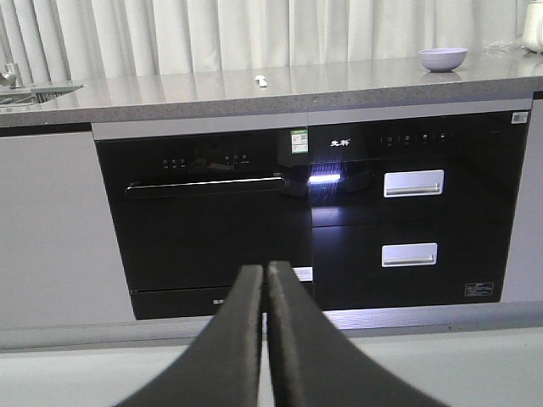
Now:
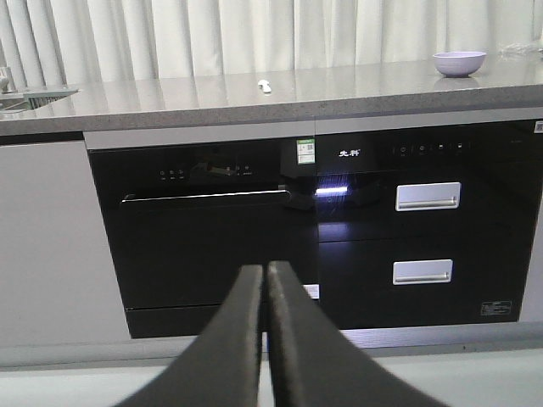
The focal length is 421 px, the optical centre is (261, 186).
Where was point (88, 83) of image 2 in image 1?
[92, 79]
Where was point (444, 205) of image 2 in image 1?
[428, 192]
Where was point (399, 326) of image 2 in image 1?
[388, 307]
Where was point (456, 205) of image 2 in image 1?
[439, 192]
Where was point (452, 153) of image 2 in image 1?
[435, 143]
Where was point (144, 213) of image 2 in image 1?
[148, 200]
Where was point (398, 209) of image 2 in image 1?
[386, 195]
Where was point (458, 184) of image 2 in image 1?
[442, 171]
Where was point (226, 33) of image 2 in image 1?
[225, 31]
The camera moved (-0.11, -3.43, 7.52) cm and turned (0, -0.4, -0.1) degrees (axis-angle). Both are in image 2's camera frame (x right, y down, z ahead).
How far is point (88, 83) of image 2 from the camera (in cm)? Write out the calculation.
In image 1: (92, 79)
Lens distortion: small
Without the rotation = (92, 79) rotated by (0, 0.4, 0.1) degrees = (96, 79)
Shift in x = 96 - 88 = 8 px, too small to triangulate
Estimated depth ≈ 167.5 cm
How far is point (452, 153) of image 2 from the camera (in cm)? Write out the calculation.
In image 1: (435, 143)
Lens distortion: small
Without the rotation = (435, 143) rotated by (0, 0.4, 0.1) degrees = (439, 143)
Shift in x = 439 - 452 = -13 px
Pixels from centre = 439 - 261 = 178 px
Depth = (focal length · move right - pixels from centre · move ahead) / shift = (421 · (-0.11) - 178 · 7.52) / (-13) = (-46.31 - 1338.56) / (-13) = -1384.87 / (-13) = 106.5 cm
